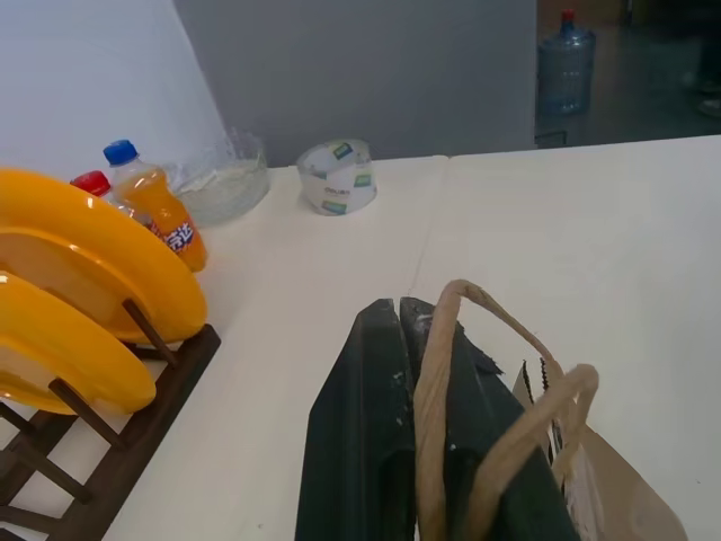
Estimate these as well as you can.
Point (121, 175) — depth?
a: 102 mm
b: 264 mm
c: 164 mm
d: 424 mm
d
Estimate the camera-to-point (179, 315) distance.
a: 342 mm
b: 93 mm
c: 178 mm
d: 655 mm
a
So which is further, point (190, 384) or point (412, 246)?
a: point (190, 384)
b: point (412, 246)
b
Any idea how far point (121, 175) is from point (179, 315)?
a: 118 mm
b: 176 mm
b
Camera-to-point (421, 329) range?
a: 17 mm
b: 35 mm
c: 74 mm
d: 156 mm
c
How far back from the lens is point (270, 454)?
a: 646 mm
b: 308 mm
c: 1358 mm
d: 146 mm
b
